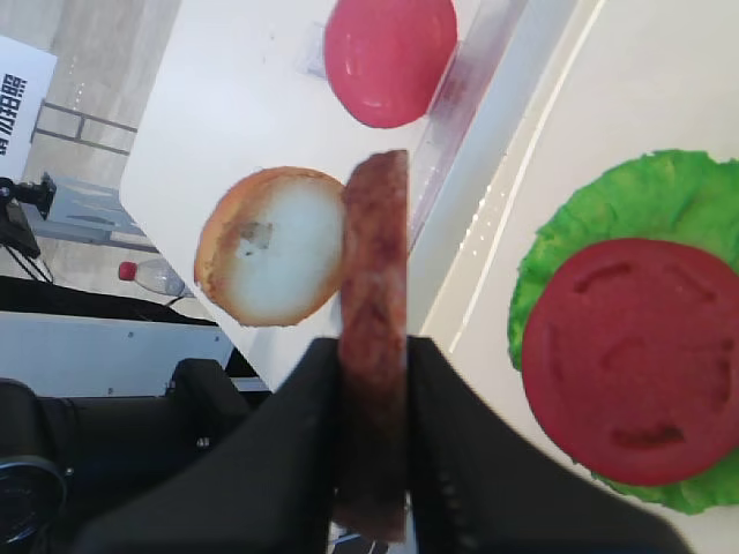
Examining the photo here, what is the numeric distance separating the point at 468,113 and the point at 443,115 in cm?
3.0

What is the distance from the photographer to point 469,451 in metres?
0.075

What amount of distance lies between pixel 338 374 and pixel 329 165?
0.300 meters

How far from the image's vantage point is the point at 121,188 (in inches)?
25.94

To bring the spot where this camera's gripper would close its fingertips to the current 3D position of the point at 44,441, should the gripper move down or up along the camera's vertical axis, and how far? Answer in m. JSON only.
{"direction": "down", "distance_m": 0.081}

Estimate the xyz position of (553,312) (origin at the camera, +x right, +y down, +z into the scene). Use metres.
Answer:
(0.069, 0.020, 0.216)

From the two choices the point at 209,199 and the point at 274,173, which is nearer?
the point at 274,173

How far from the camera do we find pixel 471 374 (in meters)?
0.277

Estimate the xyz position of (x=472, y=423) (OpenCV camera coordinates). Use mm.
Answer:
(15, 24, 83)

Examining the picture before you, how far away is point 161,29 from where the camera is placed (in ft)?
10.949

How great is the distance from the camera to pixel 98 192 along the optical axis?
1.237 meters

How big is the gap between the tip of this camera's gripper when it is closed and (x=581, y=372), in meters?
0.111

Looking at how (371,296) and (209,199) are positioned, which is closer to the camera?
(371,296)

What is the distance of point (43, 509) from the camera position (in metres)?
0.320

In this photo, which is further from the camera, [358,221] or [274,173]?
[274,173]

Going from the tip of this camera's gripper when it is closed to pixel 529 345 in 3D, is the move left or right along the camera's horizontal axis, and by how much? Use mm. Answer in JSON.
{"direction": "right", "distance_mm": 61}

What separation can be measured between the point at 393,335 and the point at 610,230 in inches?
5.79

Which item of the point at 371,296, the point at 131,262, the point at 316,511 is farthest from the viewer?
the point at 131,262

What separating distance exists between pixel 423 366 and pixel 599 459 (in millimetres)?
122

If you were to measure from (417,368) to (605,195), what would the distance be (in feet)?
0.496

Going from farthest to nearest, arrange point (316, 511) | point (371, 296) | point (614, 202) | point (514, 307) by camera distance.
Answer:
point (514, 307)
point (614, 202)
point (371, 296)
point (316, 511)

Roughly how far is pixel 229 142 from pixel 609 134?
342 mm

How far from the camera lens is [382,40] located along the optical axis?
0.895 feet

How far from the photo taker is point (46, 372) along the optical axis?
0.902 m

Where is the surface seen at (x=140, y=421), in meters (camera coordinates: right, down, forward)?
(-0.163, 0.114, 0.398)

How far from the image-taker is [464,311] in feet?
0.942

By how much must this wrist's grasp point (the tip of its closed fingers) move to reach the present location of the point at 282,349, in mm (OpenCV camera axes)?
(-64, 39, 279)
